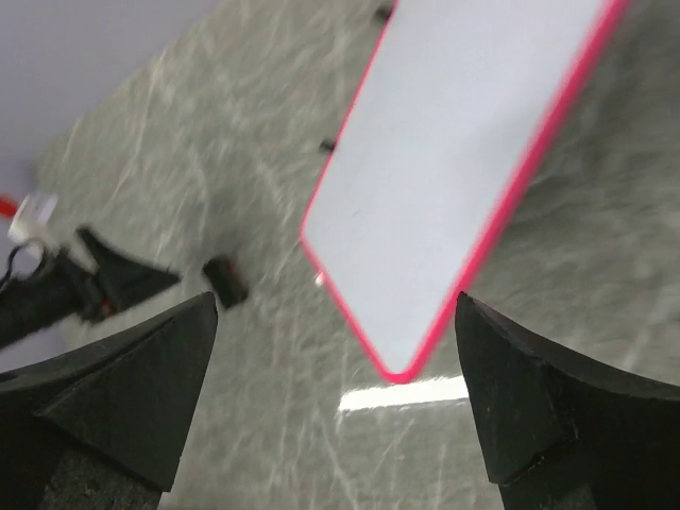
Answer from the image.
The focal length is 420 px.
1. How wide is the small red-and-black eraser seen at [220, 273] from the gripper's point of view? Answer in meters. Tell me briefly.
The small red-and-black eraser seen at [220, 273] measures 0.037 m across.
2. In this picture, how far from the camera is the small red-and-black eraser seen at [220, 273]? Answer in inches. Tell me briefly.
Along the camera's viewing axis, the small red-and-black eraser seen at [220, 273] is 21.9 in out.
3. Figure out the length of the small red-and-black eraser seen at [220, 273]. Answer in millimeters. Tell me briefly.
Tip to tip, the small red-and-black eraser seen at [220, 273] measures about 71 mm.
